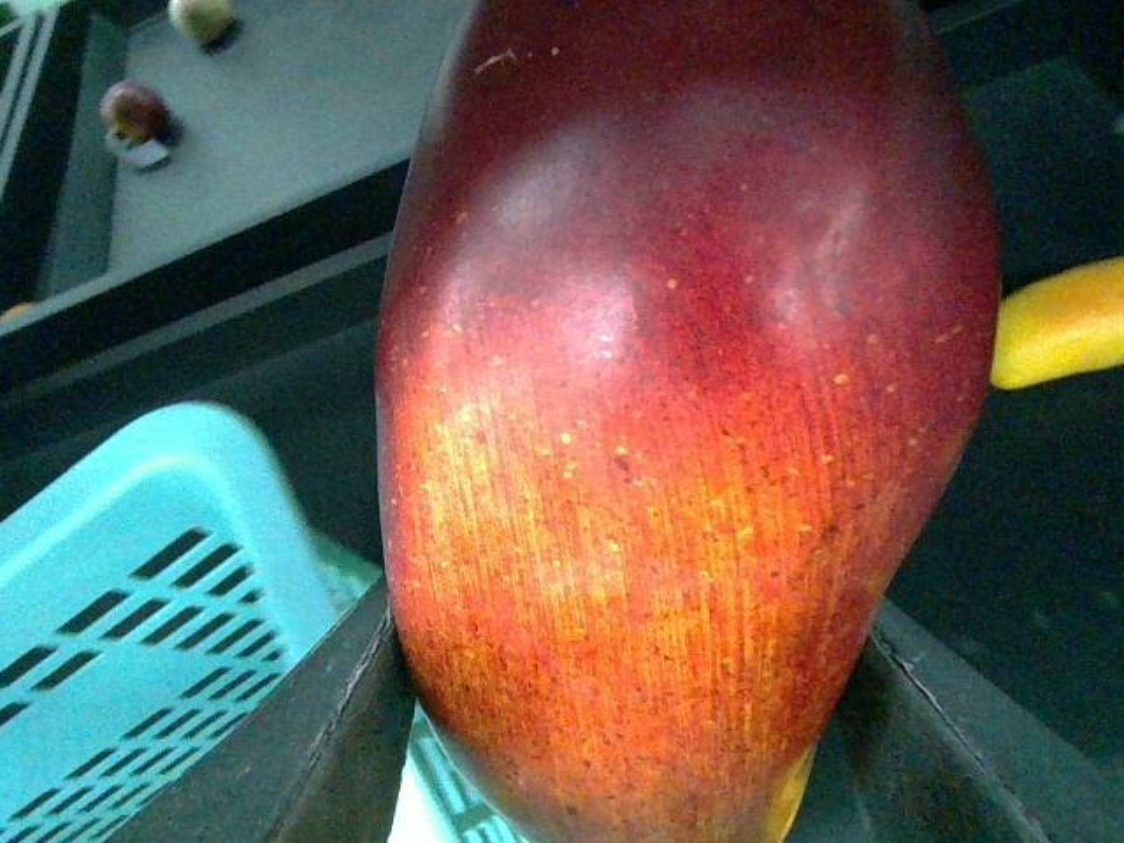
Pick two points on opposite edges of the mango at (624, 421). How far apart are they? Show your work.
Real size ≈ 6.1 cm
Edges: (378, 421), (975, 421)
Size in pixels = 975 − 378 = 597 px
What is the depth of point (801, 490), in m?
0.063
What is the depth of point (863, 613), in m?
0.074
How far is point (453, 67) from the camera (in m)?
0.072
